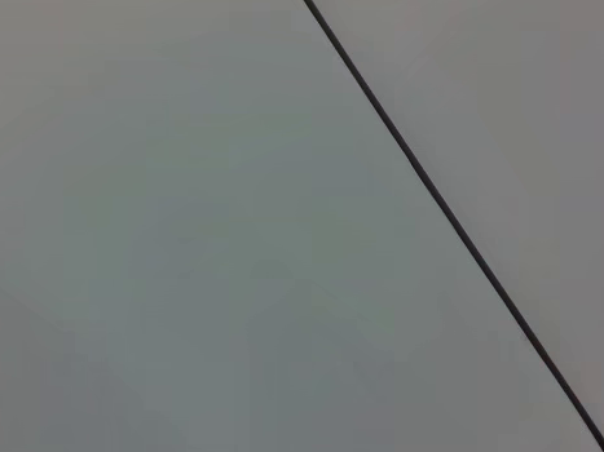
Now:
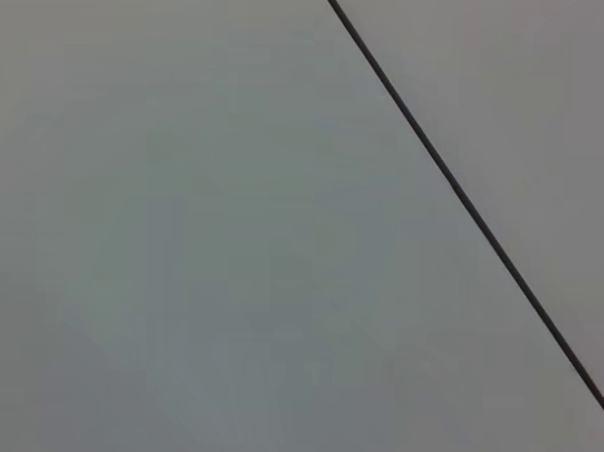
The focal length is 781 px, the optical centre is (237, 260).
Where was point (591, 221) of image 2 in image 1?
[545, 193]
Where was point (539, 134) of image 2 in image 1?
[495, 107]
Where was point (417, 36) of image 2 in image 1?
[374, 8]
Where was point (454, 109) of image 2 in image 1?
[411, 81]
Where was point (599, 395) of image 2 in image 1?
[552, 364]
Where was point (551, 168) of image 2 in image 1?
[506, 140]
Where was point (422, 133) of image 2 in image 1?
[379, 106]
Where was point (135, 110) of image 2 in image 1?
[90, 83]
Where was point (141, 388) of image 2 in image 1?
[101, 364]
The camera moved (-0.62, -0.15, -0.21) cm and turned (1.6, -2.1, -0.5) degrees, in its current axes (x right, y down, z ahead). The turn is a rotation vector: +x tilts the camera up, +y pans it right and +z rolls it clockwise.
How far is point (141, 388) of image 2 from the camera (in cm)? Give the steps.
Match in image 1: (101, 364)
Lens distortion: small
With the camera's turn undone = (101, 364) rotated by (-1.6, 2.1, 0.5) degrees = (129, 385)
Disparity in x = 129 − 141 = -12 px
Pixels from centre = 129 − 237 = -108 px
Depth = (focal length × move right − pixels from centre × move ahead) / disparity = (781 × (-0.62) − (-108) × (-0.21)) / (-12) = (-484.22 − 22.68) / (-12) = -506.9 / (-12) = 42.2 cm
